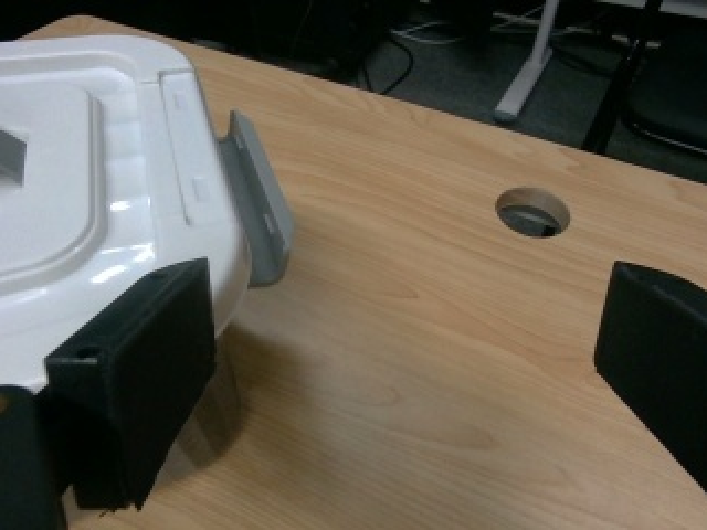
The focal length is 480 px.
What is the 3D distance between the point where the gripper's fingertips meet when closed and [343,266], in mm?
187

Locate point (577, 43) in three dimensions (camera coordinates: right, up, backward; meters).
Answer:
(0.836, 0.828, -1.771)

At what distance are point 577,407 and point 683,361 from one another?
18.2cm

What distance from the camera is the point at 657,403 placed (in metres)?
0.08

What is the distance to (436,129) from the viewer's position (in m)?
0.39

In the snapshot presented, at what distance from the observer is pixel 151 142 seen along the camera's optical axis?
0.16 m

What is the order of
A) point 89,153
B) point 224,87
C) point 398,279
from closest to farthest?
point 89,153 → point 398,279 → point 224,87

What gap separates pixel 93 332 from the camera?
0.215 ft

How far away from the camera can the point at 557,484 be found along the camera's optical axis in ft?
0.70

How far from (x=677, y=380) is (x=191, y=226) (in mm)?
112

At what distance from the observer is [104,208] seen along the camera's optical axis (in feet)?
0.46

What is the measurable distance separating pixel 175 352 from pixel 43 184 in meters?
0.10

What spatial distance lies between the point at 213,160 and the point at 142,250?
0.05 meters

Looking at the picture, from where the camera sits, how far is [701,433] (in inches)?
2.78

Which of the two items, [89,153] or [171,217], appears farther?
[89,153]

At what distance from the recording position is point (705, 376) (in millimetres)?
70

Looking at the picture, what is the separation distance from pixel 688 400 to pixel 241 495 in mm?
191

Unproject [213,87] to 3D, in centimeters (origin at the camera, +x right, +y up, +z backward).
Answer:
(-12.8, 16.2, -43.7)

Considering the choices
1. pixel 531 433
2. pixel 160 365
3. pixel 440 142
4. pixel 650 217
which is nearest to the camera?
pixel 160 365

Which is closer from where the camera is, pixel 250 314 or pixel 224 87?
pixel 250 314

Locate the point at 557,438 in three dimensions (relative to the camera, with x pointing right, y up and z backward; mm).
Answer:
(97, -82, -226)

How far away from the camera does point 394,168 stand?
0.36m

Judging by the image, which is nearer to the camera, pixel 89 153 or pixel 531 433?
pixel 89 153

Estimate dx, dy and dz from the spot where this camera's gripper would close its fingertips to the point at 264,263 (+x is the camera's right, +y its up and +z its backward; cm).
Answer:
(-4.1, 0.7, -5.5)

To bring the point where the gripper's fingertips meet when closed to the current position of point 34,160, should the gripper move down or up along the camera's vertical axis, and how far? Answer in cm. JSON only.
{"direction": "up", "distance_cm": 3.9}

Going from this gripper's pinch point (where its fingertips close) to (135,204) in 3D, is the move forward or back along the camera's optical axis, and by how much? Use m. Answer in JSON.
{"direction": "forward", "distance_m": 0.029}

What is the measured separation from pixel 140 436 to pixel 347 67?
176.8cm
